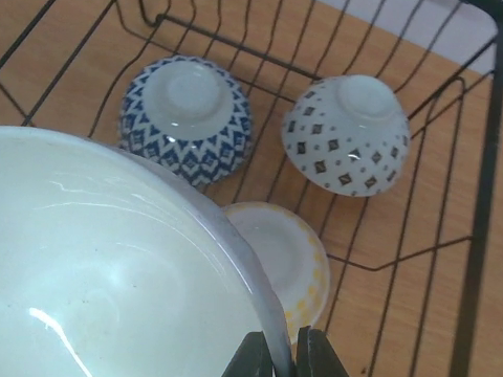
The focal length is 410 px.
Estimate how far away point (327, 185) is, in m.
0.34
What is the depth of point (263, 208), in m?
0.30
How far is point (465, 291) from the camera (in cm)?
22.0
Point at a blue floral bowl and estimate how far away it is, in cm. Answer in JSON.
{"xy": [184, 118], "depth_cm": 30.8}
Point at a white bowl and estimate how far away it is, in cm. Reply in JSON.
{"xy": [108, 293], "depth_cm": 13.7}
